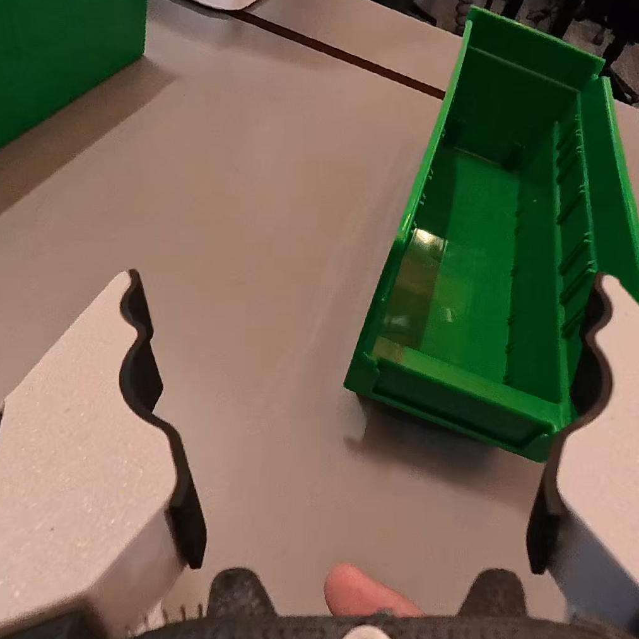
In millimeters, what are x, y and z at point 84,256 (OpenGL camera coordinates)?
(-118, 33, -273)

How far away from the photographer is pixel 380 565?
0.207m

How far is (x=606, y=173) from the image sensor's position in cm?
26.0

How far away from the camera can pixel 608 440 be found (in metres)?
0.075

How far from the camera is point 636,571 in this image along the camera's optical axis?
0.058m

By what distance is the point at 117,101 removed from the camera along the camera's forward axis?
0.360 metres

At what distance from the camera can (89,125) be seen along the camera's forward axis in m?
0.338

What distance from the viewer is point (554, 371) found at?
22.8 centimetres

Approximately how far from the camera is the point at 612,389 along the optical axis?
0.083 meters

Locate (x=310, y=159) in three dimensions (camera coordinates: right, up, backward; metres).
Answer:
(-0.004, 0.117, -0.367)

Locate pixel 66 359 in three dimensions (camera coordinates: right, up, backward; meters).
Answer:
(-0.045, -0.007, -0.098)

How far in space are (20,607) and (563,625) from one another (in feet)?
0.195

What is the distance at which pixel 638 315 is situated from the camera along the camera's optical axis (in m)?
0.101
